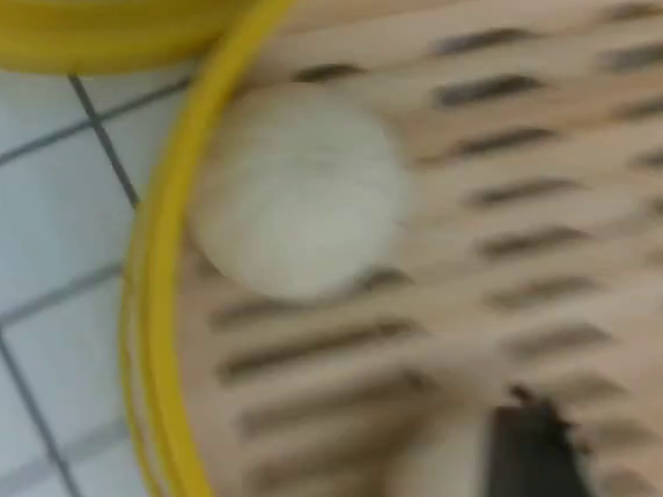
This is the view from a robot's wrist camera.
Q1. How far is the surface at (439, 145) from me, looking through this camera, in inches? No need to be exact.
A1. 11in.

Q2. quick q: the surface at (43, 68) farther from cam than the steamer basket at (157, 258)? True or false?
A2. True.

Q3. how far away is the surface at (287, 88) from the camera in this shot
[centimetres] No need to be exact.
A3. 25cm.

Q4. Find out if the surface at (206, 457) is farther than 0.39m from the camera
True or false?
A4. False.

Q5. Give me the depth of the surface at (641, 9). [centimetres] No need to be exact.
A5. 30cm.

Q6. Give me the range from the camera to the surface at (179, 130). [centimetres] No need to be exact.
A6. 23cm.

